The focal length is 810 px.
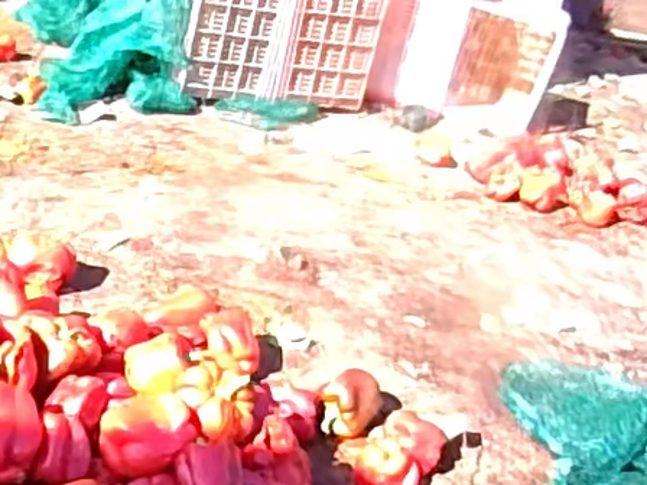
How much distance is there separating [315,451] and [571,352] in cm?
43.8

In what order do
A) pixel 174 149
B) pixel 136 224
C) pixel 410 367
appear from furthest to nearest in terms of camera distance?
pixel 174 149
pixel 136 224
pixel 410 367

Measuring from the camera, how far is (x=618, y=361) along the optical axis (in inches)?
50.37

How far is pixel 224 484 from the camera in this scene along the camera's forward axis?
0.801 m

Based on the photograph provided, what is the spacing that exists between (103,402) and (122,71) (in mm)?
997

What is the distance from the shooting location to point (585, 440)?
3.472 ft

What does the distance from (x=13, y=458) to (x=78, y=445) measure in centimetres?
7.9

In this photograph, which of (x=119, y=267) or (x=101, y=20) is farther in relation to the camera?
(x=101, y=20)

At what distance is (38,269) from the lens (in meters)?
1.189

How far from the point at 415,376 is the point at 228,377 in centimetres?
42.2

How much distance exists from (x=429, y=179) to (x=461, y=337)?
0.429 metres

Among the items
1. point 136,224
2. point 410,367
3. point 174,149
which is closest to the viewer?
point 410,367

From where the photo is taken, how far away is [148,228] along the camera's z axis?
1432 millimetres

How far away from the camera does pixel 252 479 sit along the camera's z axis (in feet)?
2.803

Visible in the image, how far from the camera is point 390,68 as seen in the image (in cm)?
174.9

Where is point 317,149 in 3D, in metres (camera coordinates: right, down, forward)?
(-0.021, -0.193, 1.714)

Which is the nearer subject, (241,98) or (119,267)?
(119,267)

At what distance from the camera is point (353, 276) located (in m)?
1.427

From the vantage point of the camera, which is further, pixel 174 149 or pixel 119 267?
pixel 174 149

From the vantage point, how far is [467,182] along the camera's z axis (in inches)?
64.41

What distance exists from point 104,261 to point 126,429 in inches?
21.74

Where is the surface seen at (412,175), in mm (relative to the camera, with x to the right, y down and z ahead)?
(167, -132, 1668)

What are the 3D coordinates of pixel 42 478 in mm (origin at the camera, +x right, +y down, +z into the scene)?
(-291, 245, 791)
